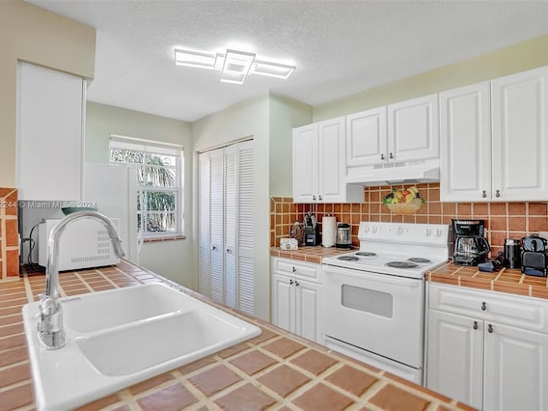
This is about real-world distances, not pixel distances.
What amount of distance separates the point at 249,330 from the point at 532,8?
2221 mm

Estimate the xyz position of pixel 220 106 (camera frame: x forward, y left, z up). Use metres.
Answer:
(3.39, 0.59, 1.10)

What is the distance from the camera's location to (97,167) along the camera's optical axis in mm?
2634

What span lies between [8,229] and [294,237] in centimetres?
215

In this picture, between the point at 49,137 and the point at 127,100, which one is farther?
the point at 127,100

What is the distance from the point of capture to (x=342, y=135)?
2669mm

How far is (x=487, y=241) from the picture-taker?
2029 mm

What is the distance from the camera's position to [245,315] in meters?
1.07

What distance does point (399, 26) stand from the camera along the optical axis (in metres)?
1.83

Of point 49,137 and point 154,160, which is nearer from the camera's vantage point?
point 49,137

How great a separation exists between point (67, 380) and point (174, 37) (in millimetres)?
1990

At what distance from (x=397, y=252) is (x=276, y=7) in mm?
1970

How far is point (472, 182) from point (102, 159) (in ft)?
11.3

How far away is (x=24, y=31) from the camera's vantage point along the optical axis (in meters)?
1.66

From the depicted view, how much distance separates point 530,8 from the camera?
163cm

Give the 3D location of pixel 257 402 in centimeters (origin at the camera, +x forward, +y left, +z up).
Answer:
(58, 3, -38)

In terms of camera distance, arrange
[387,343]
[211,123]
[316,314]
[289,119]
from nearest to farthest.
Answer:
[387,343], [316,314], [289,119], [211,123]

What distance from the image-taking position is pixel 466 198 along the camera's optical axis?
199cm

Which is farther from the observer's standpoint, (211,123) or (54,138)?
(211,123)

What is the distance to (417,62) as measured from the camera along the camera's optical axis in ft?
7.43

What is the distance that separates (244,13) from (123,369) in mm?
1810

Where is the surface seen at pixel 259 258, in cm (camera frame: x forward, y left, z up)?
(301, 15, -52)

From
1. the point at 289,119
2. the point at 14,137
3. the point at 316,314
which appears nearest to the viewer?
the point at 14,137
